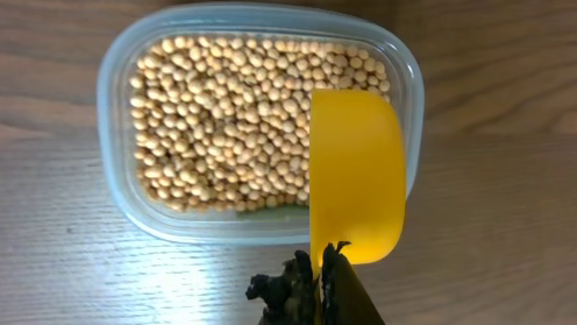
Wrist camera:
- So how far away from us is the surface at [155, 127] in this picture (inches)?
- ~7.8 inches
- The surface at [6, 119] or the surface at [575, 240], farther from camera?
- the surface at [575, 240]
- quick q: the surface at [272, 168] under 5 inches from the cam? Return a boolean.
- false
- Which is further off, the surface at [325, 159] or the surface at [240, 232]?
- the surface at [240, 232]
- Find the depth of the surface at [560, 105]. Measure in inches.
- ~11.2 inches
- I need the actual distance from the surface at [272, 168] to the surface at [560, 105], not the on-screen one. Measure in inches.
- ~9.4 inches
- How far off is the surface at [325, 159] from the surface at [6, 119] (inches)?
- ~9.0 inches
